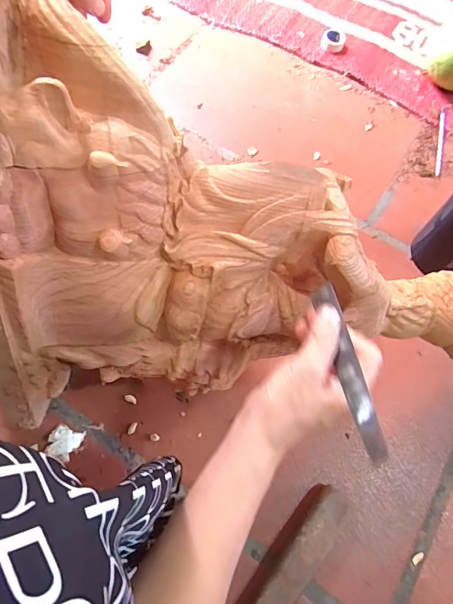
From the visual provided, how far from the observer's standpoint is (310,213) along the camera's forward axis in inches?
13.08

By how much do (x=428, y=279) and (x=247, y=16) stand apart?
0.76 metres

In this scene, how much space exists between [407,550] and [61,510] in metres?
0.53

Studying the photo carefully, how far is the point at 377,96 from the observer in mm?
819

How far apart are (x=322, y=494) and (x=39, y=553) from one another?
465 millimetres

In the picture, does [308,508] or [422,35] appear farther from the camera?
[422,35]

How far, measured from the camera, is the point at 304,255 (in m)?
0.36

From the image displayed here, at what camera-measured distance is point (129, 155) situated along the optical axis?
27.7cm

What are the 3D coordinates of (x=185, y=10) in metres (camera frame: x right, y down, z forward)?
(-0.092, -0.645, 0.901)

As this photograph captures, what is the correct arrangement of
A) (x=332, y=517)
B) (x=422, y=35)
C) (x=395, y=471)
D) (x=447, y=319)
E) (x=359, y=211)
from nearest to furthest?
1. (x=447, y=319)
2. (x=332, y=517)
3. (x=395, y=471)
4. (x=359, y=211)
5. (x=422, y=35)

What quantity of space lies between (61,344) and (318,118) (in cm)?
66.1

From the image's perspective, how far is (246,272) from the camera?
35.5 cm

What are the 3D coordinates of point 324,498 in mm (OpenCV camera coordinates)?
(122, 246, 498)

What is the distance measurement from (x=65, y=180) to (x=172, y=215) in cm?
8.2

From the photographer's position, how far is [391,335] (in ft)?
1.49

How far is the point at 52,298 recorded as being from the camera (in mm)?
335

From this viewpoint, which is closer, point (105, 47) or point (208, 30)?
point (105, 47)

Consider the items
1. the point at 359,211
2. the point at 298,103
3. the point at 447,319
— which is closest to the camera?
the point at 447,319

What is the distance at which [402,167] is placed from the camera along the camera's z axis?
753mm

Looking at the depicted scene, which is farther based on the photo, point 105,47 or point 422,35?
point 422,35

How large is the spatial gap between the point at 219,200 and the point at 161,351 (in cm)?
18.5

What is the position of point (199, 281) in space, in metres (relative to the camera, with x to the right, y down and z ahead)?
(-0.024, -0.017, 0.349)

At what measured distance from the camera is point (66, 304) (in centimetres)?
34.1
